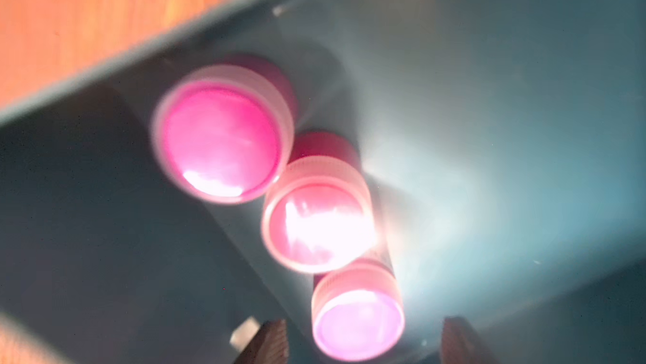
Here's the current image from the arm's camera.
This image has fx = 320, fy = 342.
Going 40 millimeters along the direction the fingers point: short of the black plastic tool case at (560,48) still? Yep.
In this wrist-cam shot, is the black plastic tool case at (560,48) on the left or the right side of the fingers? My answer: right.
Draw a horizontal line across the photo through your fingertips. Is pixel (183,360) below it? Yep.
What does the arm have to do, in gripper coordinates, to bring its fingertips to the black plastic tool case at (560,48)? The gripper should go 76 millimeters to the right, 63 millimeters up and 67 millimeters forward.
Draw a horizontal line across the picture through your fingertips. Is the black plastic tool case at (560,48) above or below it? In the picture, the black plastic tool case at (560,48) is above the fingertips.
